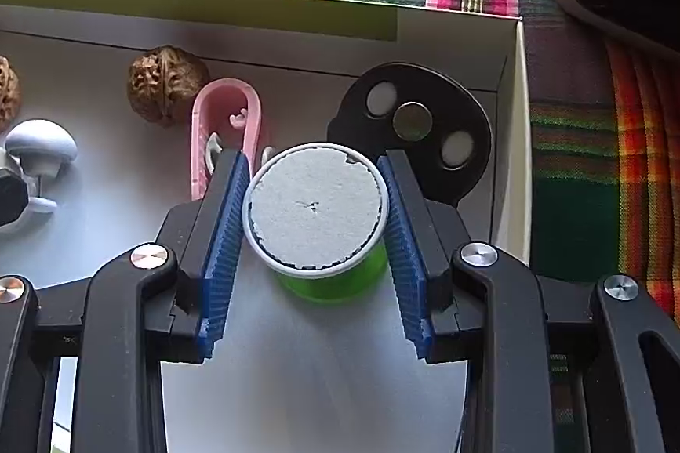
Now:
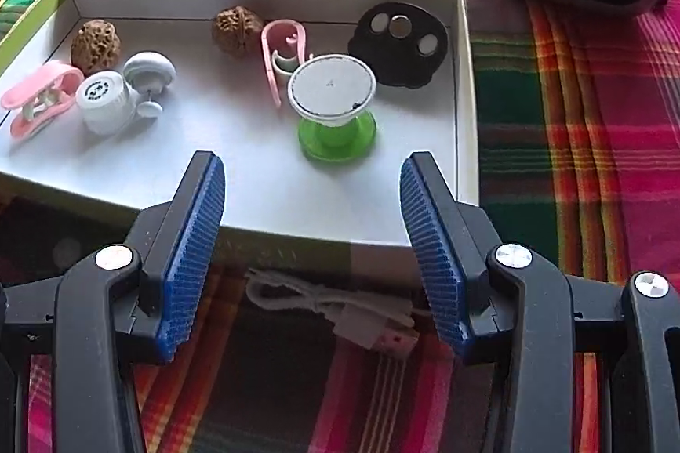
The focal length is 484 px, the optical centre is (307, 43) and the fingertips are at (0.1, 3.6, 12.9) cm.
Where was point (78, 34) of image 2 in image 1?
out of view
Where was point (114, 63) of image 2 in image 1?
[11, 117]
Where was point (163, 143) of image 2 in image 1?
[61, 249]
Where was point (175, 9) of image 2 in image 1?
[100, 33]
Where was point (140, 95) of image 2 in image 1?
[29, 180]
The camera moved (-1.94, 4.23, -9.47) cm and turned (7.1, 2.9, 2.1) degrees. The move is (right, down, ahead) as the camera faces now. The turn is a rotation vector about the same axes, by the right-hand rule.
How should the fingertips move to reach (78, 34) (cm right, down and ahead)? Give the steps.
In image 1: out of view, so can't triangulate
Depth by eye ≈ 23.7 cm
Right of the camera ≈ -12.2 cm
Down from the camera ≈ -0.5 cm
From the fingertips = (right, down, depth) - fingertips = (-12.2, -0.5, 23.7) - (0.1, 3.6, 12.9) = (-12.3, -4.1, 10.8) cm
If I closed now, would that point be between the fingertips? no
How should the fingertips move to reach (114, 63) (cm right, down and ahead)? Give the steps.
In image 1: (11, 117)
Lens distortion: too large to triangulate
Depth by eye ≈ 25.2 cm
Right of the camera ≈ -10.7 cm
Down from the camera ≈ 1.1 cm
From the fingertips = (right, down, depth) - fingertips = (-10.7, 1.1, 25.2) - (0.1, 3.6, 12.9) = (-10.8, -2.5, 12.3) cm
If I closed now, would that point be between the fingertips? no
